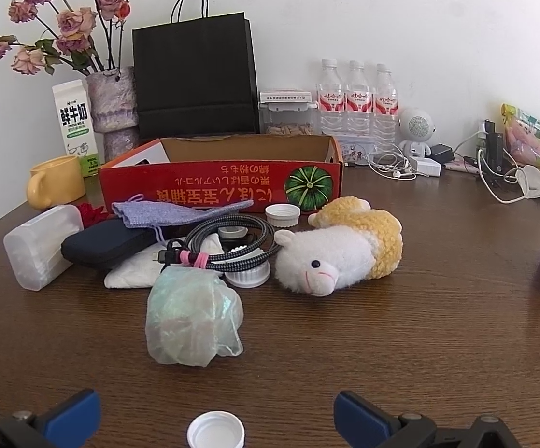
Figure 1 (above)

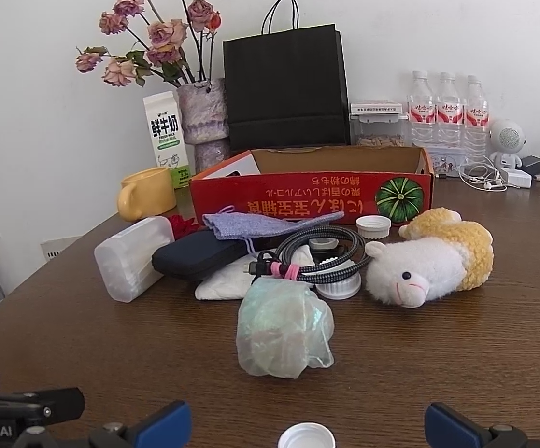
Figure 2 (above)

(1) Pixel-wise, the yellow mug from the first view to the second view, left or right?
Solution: Right
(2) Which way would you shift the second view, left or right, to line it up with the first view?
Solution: Left
